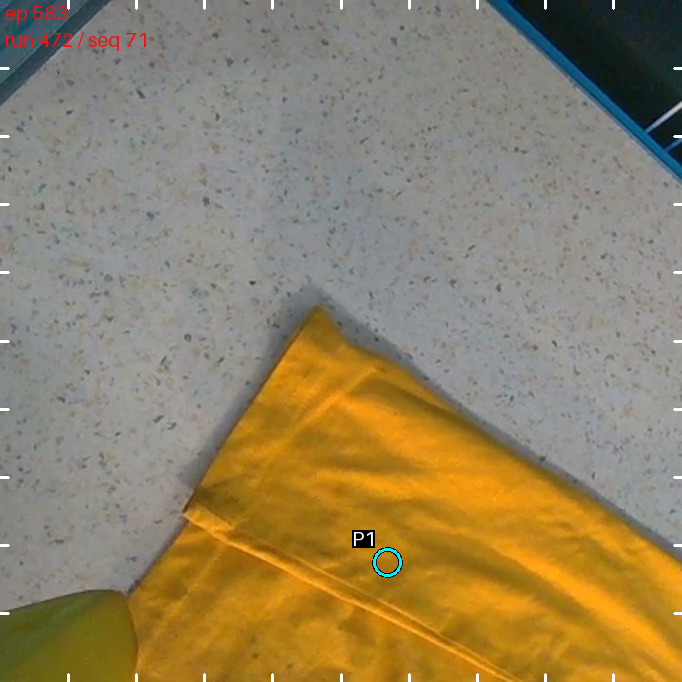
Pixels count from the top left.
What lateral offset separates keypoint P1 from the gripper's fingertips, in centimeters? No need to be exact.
2 cm to the left

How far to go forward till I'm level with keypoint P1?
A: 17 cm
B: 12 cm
A: 17 cm

